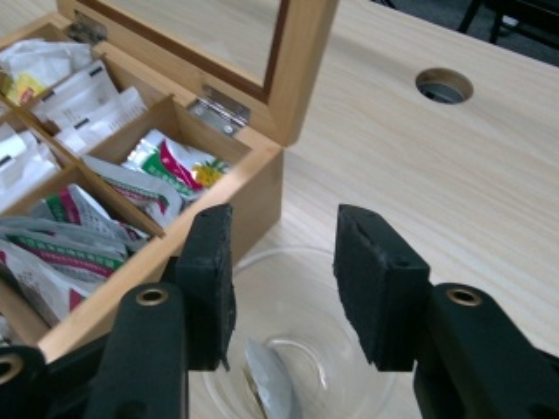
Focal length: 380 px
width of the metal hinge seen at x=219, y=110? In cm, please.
That'd be about 1.8cm.
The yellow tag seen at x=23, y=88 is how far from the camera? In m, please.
0.261m or so.
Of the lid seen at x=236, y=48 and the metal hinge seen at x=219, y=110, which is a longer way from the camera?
The lid lies farther out.
